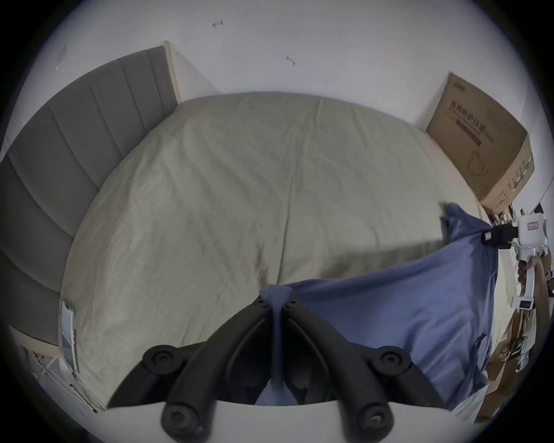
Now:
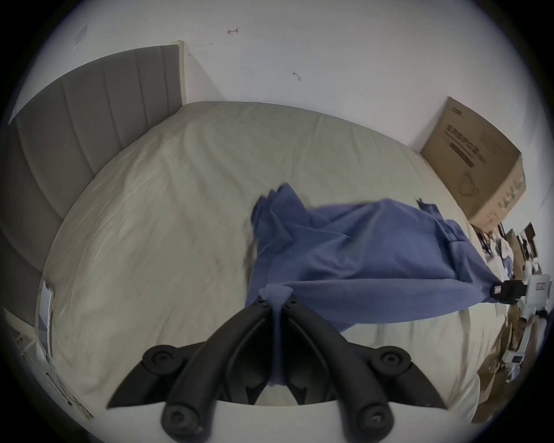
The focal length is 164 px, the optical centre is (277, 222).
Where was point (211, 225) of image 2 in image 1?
[220, 229]
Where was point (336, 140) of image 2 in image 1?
[339, 124]
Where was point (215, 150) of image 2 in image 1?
[216, 148]
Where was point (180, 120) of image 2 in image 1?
[176, 121]
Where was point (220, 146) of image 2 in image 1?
[220, 143]
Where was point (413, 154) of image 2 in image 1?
[420, 133]
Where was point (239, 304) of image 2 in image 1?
hidden
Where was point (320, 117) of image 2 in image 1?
[320, 101]
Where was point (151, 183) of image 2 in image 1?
[155, 191]
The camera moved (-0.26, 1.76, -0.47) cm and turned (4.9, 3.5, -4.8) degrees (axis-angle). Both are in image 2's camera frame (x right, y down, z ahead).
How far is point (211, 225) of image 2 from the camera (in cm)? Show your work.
Same point in image 1: (220, 229)
Lens distortion: small
With the camera's turn undone = (220, 229) rotated by (-4.9, -3.5, 4.8) degrees = (207, 238)
Shift in y = 238 - 225 = 13 px
Pixels from centre = 238 - 222 = 16 px
Depth = (focal length * move down - pixels from centre * move ahead) / shift = (164 * 1.76 - 16 * (-0.47)) / 13 = (288.64 - (-7.52)) / 13 = 296.16 / 13 = 22.8 cm
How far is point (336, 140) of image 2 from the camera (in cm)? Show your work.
Same point in image 1: (339, 124)
Lens distortion: too large to triangulate
Depth by eye: about 48.9 cm
